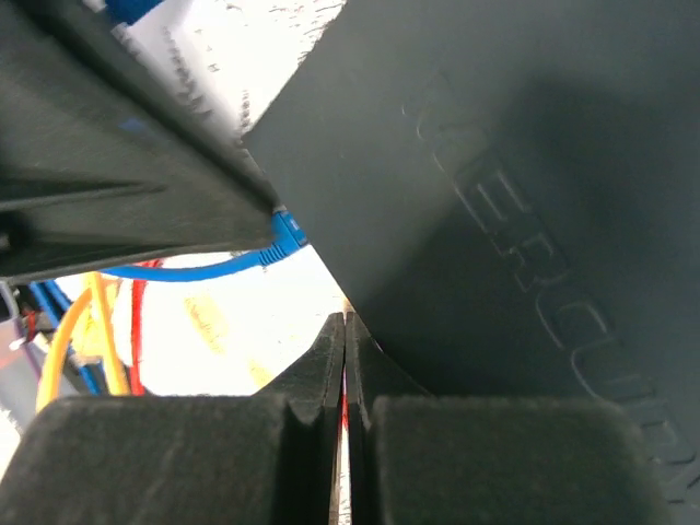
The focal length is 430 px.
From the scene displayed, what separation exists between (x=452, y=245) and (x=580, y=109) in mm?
37

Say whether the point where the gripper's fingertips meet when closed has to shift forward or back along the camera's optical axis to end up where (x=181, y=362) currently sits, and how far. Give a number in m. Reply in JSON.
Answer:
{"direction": "forward", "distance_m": 0.100}

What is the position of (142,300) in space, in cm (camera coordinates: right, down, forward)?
(-11.7, 1.8, 24.0)

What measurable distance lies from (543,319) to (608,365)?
0.015 meters

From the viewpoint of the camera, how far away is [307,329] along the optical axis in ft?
0.567

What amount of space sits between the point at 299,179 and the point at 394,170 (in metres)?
0.028

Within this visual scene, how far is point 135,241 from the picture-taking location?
12.9 cm

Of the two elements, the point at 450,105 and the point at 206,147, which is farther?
the point at 206,147

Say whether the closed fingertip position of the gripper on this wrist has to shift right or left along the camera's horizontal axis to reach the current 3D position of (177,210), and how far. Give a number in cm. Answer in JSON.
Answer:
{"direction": "left", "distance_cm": 4.8}

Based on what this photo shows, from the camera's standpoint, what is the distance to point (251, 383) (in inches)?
8.39

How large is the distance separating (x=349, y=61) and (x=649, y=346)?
84 millimetres

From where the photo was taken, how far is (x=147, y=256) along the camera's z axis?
0.130m

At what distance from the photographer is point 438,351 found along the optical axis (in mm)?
109

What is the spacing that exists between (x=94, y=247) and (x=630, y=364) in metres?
0.140

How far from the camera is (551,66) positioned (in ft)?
0.242

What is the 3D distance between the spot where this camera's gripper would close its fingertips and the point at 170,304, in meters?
0.125

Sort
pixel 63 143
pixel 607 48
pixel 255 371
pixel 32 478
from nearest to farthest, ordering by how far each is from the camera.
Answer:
pixel 32 478 < pixel 607 48 < pixel 63 143 < pixel 255 371

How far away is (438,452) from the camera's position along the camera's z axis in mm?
31

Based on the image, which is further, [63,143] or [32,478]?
[63,143]

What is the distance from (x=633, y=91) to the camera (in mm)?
68

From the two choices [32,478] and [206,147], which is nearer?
[32,478]

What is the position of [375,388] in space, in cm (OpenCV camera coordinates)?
(0.5, 2.3, 8.3)

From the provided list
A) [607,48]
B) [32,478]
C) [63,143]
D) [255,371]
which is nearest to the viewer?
[32,478]

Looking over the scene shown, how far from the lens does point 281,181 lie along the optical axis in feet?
0.383

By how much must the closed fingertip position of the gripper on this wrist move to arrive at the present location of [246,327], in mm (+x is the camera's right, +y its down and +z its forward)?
(-46, 8, 48)

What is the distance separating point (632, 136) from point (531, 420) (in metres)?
0.060

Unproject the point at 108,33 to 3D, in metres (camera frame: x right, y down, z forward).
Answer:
(-0.067, -0.065, 0.118)
